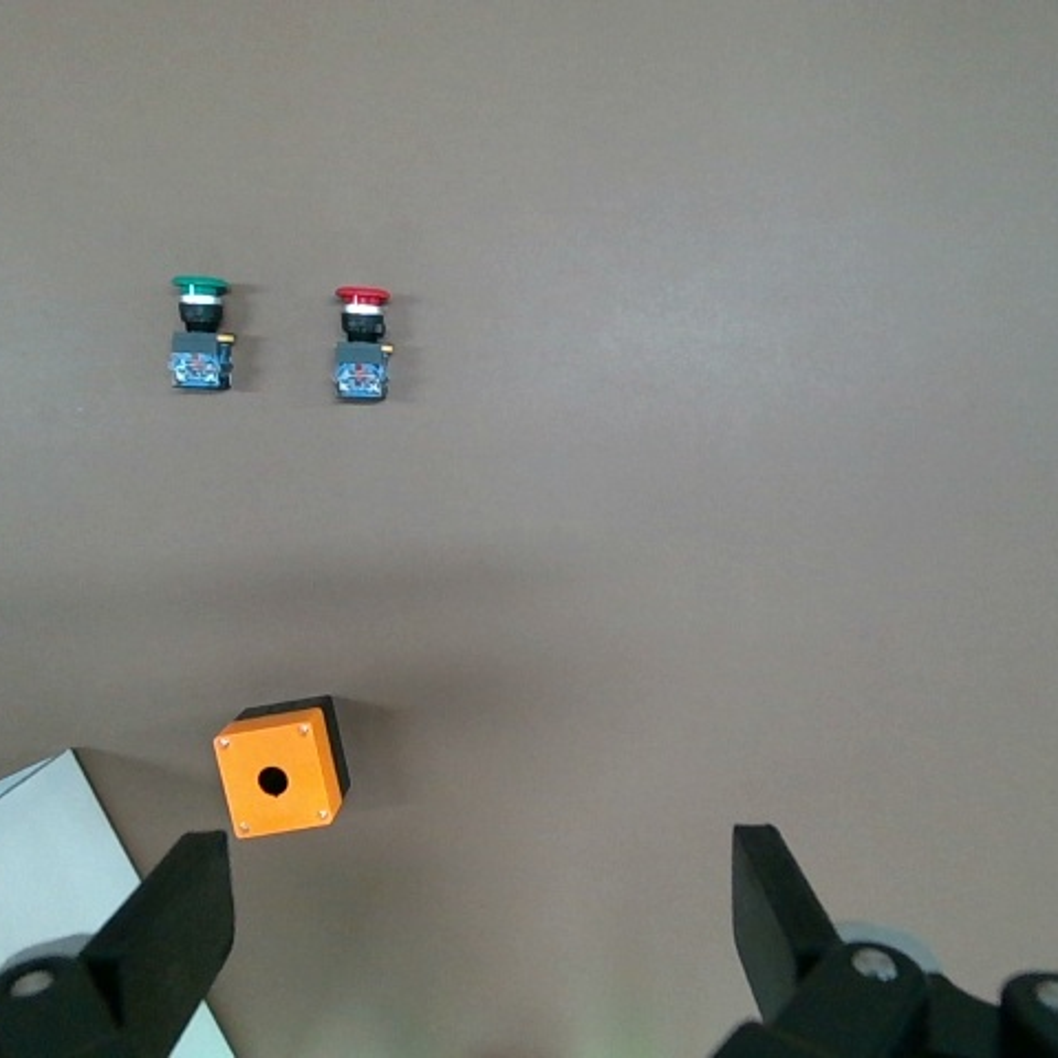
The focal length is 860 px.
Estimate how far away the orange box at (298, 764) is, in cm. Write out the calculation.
Actual size ≈ 8.5 cm
Edges: (223, 780), (342, 756)
Size in pixels = sqrt((342 - 223)^2 + (780 - 756)^2) = 121 px
Depth = focal length * actual size / size in pixels = 860 * 8.5 / 121 = 60.4 cm
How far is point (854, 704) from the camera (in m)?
0.670
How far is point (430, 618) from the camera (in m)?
0.662
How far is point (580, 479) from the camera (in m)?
0.648
